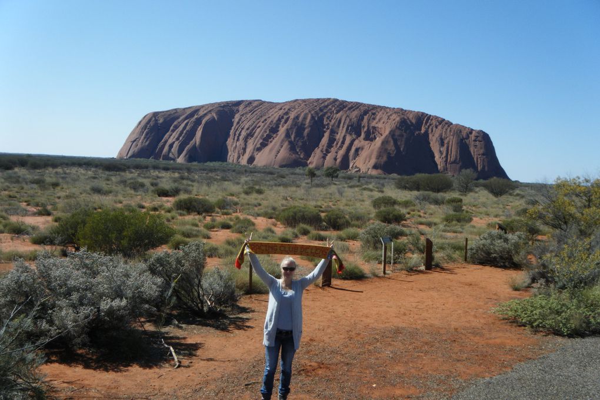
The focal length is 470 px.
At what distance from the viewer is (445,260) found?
1491 centimetres

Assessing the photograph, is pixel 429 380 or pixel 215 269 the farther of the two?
pixel 215 269

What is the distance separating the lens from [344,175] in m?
75.4

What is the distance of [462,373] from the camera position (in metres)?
5.75

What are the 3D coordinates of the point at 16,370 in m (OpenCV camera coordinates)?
(-2.52, 1.52, 4.19)

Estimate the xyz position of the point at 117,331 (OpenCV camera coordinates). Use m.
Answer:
(-2.42, 1.74, 6.23)

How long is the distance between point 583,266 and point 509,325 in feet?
7.04

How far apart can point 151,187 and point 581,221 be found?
3014 centimetres

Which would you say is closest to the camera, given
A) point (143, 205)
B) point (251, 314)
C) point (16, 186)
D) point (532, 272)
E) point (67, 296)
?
point (67, 296)

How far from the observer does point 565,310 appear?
24.9 ft

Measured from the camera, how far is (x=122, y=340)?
20.2ft

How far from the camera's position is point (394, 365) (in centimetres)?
604

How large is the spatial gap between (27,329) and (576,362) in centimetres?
659

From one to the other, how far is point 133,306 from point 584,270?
803cm

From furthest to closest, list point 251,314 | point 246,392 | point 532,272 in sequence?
1. point 532,272
2. point 251,314
3. point 246,392

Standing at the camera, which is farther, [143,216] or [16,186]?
[16,186]

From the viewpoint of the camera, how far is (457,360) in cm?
623

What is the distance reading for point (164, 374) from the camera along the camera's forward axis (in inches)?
219

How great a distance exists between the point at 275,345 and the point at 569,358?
4235mm

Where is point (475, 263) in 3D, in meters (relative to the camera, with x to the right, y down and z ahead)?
(5.50, 2.01, 14.80)

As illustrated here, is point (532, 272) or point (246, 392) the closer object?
point (246, 392)

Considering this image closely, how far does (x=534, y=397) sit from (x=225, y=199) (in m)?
24.5

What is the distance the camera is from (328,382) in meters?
5.40
